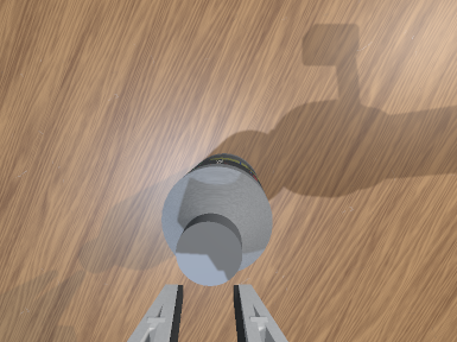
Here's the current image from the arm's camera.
If I want the fingers aimed exactly at the bottle, how do I shift them without going forward (inches)?

right 0.1 inches; up 0.1 inches

In the approach direction, what's the distance between the fingertips and the spot at (255, 223)?
(A) 2.3 inches (B) 4.0 inches

A

In the eye-in-hand camera, how far vertically is the spot at (328, 77) from the gripper's approach line?
(A) down 2.7 inches (B) up 2.7 inches

B

What's the lateral misalignment of the spot at (328, 77) relative to the jaws?
(A) right 4.3 inches (B) left 4.3 inches

A

From the camera, how far is the bottle?
(A) 2.3 inches (B) 4.9 inches (C) 10.7 inches

B

Which way should I jog the tool to line it up with the spot at (255, 223), left or right?
(A) right (B) left

A

